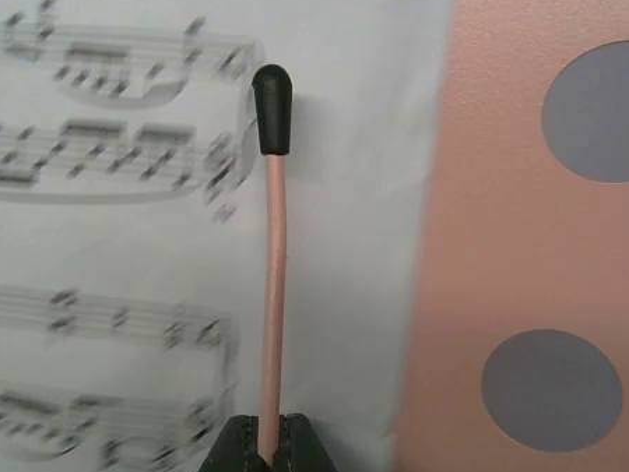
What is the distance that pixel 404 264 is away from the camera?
3.56 inches

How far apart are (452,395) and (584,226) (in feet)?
0.11

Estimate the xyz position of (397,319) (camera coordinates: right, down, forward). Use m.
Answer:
(0.013, 0.014, 0.091)

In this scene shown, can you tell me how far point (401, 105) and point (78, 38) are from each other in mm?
57

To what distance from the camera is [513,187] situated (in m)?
0.09

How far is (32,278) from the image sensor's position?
9.5cm

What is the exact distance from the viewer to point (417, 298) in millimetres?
90

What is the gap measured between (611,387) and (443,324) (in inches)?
1.05

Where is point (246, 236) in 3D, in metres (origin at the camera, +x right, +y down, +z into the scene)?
(-0.011, 0.000, 0.092)

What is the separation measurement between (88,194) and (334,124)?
4.4cm

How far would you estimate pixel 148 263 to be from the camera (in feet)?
0.30

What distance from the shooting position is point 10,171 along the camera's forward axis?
95 millimetres

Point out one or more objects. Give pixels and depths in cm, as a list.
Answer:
- sheet [28, 274]: 9.5 cm

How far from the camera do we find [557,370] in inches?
3.47

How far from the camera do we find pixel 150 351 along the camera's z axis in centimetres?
9.3
